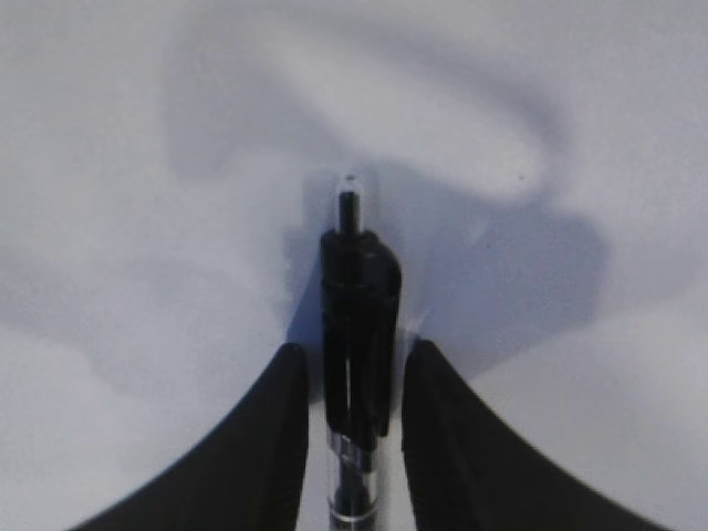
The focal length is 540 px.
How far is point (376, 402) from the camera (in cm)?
11.5
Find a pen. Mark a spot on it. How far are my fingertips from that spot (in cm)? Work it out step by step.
Where the fingertips would meet: pixel (351, 358), depth ≈ 12.1 cm
Pen: pixel (360, 268), depth ≈ 10.3 cm
Ahead = object depth − fingertip depth = 10.3 − 12.1 = -1.8 cm
Right of the fingertips ≈ 0.2 cm
Down from the fingertips ≈ -2.1 cm
Straight-line distance = √(ahead² + right² + down²) = √((-1.8)² + 0.2² + (-2.1)²) = 2.8 cm
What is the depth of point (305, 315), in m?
0.117
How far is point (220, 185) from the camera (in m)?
0.106
